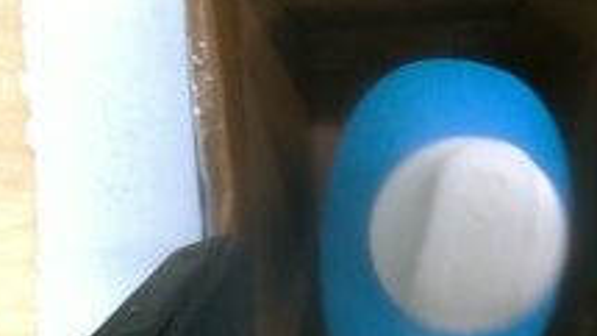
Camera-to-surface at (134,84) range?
It's 33.3 centimeters away.
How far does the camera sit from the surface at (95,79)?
The depth is 33.5 centimeters.
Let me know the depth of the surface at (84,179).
I'd say 34.0 centimeters.
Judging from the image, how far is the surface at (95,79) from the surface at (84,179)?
Close to 5.2 centimeters.
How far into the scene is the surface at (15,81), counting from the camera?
Roughly 34.5 centimeters from the viewpoint.
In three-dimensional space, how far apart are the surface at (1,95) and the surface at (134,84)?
7.2 centimeters
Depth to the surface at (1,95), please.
It's roughly 34.7 centimeters from the lens.
